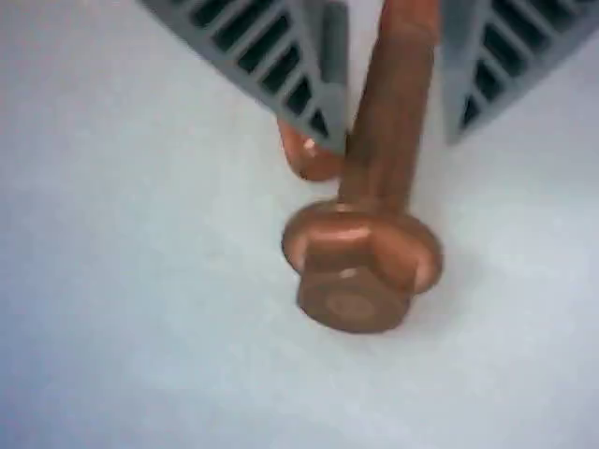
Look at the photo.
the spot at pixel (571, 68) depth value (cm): 15.2
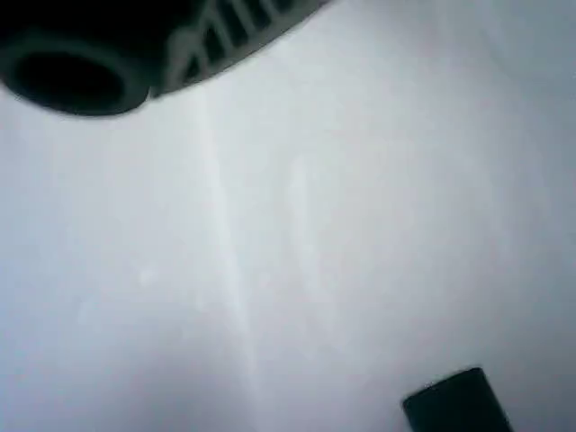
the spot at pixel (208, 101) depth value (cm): 19.3
